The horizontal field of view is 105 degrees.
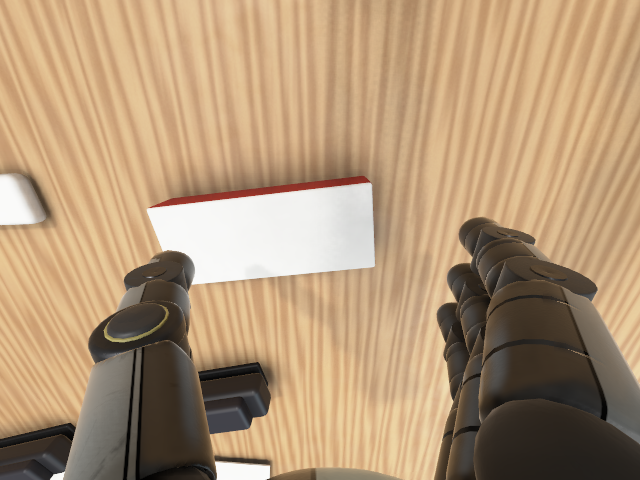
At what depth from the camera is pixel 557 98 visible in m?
0.239

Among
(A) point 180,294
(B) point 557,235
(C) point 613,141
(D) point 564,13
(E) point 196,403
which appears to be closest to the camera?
(E) point 196,403

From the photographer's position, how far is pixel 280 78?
0.773 ft

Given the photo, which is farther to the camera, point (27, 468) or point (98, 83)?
point (27, 468)

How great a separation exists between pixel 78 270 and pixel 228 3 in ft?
1.159

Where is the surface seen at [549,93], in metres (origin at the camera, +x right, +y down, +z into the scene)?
(0.219, -0.140, 0.237)

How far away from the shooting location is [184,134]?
25.6cm

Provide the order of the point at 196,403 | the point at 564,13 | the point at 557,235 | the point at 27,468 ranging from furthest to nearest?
the point at 27,468 > the point at 557,235 > the point at 564,13 > the point at 196,403

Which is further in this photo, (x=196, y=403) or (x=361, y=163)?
(x=361, y=163)

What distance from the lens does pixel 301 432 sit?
1.452 ft

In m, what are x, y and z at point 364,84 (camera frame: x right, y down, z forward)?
(0.042, -0.148, 0.237)

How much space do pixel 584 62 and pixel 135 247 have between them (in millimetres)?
507

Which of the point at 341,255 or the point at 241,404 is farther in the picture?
the point at 241,404

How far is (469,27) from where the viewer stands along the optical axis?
0.718 ft

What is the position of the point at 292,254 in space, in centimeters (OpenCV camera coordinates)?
(-2.8, 1.5, 25.7)

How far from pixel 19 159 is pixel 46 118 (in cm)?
6.1

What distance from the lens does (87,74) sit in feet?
0.777

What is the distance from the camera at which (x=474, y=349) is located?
10.0 centimetres

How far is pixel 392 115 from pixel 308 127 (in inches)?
3.32

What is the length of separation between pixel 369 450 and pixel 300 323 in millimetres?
318

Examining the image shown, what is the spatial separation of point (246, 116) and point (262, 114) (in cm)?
1.6

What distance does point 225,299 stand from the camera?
33.4cm

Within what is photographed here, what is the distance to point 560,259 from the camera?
11.98 inches
